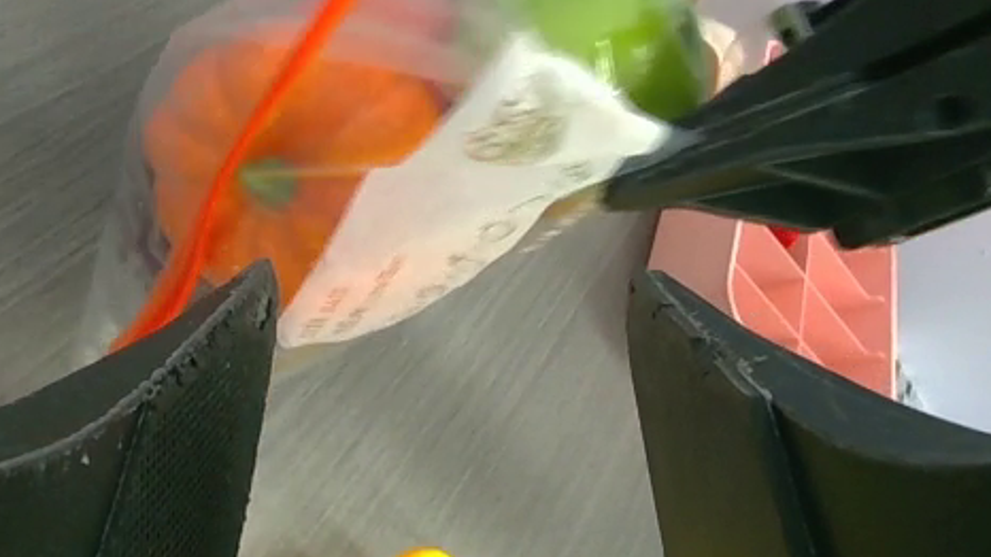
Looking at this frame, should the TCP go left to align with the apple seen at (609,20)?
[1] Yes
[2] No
[2]
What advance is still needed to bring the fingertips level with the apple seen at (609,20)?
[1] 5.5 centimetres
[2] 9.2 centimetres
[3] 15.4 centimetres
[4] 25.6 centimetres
[2]
